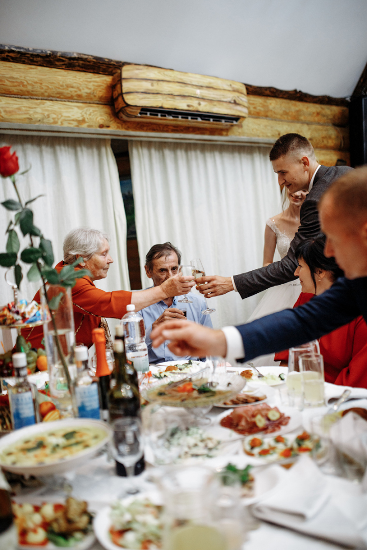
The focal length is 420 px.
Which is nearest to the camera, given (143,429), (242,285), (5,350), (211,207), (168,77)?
(143,429)

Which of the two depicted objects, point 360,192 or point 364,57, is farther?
point 364,57

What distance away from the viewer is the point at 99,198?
3854mm

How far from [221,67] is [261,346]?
351cm

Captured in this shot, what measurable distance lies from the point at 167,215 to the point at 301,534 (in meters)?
3.69

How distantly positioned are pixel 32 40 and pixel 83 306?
216 cm

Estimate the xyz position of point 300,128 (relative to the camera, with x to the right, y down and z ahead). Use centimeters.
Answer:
(128, -160, 458)

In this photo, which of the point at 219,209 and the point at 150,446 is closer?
the point at 150,446

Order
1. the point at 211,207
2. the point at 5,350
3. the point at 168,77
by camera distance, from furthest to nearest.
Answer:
1. the point at 211,207
2. the point at 168,77
3. the point at 5,350

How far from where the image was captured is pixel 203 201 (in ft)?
14.6

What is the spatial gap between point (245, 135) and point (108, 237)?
205 cm

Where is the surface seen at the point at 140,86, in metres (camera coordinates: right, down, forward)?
(-0.35, -1.53, 3.40)

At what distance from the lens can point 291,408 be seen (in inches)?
51.5

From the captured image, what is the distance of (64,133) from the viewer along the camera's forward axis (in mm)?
3451

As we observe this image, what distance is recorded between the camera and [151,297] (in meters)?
2.46

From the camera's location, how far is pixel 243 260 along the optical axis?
4.67 m

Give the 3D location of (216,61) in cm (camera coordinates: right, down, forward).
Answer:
(31, -202, 397)

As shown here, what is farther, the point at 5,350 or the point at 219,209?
the point at 219,209

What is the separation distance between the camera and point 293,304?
11.9 feet

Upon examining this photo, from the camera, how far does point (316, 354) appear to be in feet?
4.73

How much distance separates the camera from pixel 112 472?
1.06m

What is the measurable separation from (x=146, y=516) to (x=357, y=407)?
68 centimetres

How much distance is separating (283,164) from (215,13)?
1.76 meters
